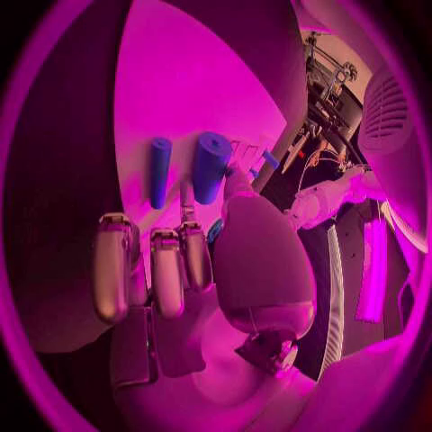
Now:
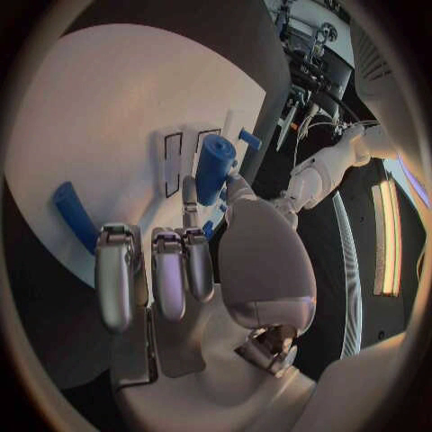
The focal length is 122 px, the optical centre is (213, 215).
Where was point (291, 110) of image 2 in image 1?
[301, 138]
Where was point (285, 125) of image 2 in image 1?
[294, 151]
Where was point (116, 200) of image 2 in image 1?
[183, 170]
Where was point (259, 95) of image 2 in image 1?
[281, 122]
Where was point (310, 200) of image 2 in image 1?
[309, 222]
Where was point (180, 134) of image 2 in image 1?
[238, 141]
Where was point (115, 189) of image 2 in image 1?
[186, 161]
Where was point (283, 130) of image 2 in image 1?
[291, 155]
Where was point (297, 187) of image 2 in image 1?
[299, 208]
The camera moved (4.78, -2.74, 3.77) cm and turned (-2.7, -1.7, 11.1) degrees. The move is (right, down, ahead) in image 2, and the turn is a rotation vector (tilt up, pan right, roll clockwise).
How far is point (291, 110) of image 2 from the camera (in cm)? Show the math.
Same point in image 1: (301, 138)
Lens distortion: too large to triangulate
Estimated depth ≈ 109.2 cm
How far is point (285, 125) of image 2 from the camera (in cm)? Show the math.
Same point in image 1: (294, 151)
Lens distortion: too large to triangulate
Estimated depth ≈ 120.3 cm
